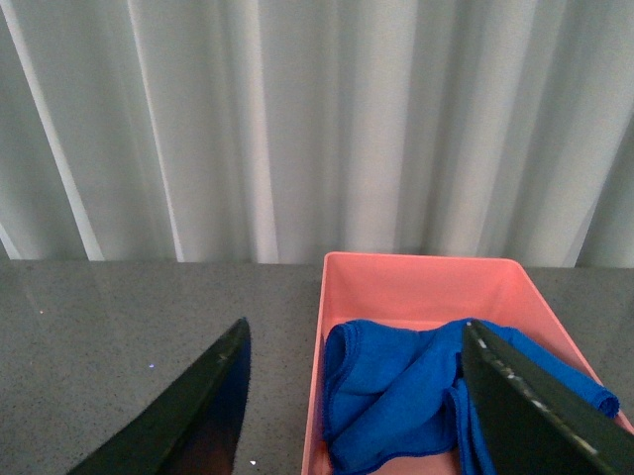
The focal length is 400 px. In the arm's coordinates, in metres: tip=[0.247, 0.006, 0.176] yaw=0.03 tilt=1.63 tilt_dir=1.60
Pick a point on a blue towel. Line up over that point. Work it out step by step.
Blue towel: at (396, 391)
Spot straight below the gripper: below the picture
Error right in the picture ≈ 0.064 m
Error up in the picture ≈ 0.192 m
Picture right, in the arm's axes = (cos(yaw), sin(yaw)) = (cos(0.03), sin(0.03)) = (1.000, 0.030)
Picture up, in the arm's axes = (-sin(yaw), cos(yaw)) = (-0.030, 1.000)
Move = error right × picture right + error up × picture up = 0.064 × (1.000, 0.030) + 0.192 × (-0.030, 1.000) = (0.058, 0.194) m
Goal = tip + move = (0.247, 0.006) + (0.058, 0.194) = (0.305, 0.200) m
Distance to move = √(0.058² + 0.194²) = 0.202 m
Lined up already (within 0.02 m)? 0.202 ≥ 0.02, so no
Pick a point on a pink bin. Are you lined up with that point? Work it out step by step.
Pink bin: at (416, 278)
Spot straight below the gripper: below the picture
Error right in the picture ≈ 0.118 m
Error up in the picture ≈ 0.365 m
Picture right, in the arm's axes = (cos(yaw), sin(yaw)) = (cos(0.03), sin(0.03)) = (1.000, 0.030)
Picture up, in the arm's axes = (-sin(yaw), cos(yaw)) = (-0.030, 1.000)
Move = error right × picture right + error up × picture up = 0.118 × (1.000, 0.030) + 0.365 × (-0.030, 1.000) = (0.107, 0.369) m
Goal = tip + move = (0.247, 0.006) + (0.107, 0.369) = (0.354, 0.375) m
Distance to move = √(0.107² + 0.369²) = 0.384 m
Lined up (within 0.02 m)? 0.384 ≥ 0.02, so no
